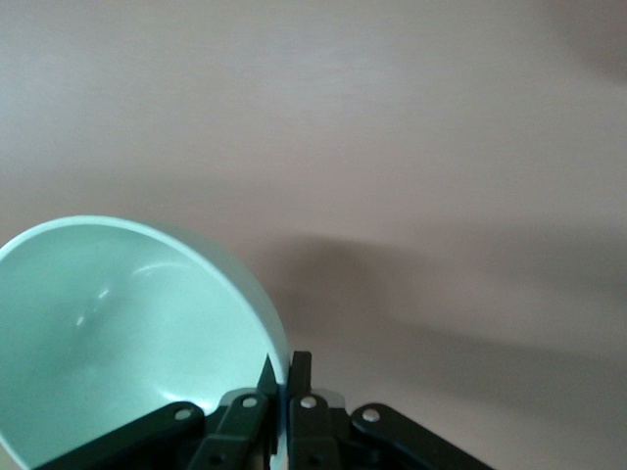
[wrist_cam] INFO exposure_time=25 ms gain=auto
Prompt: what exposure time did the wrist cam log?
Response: It logged an exposure time of 25 ms.

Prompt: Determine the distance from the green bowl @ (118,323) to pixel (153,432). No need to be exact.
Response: 87 millimetres.

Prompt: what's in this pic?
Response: A black gripper is pinching the rim of a pale mint green bowl or cup in front of a plain greyish-beige surface.

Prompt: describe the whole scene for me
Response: A pale mint green, round, open container sits at the lower left, with its rim between the two black gripper fingers at the bottom of the frame. The rest of the view is a plain greyish-beige surface with soft shadows across it. Nothing else is clearly visible.

